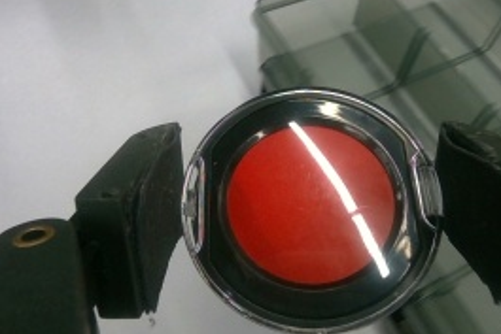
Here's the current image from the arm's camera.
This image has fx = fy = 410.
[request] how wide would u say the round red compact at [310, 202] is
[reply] It measures about 5.3 centimetres.
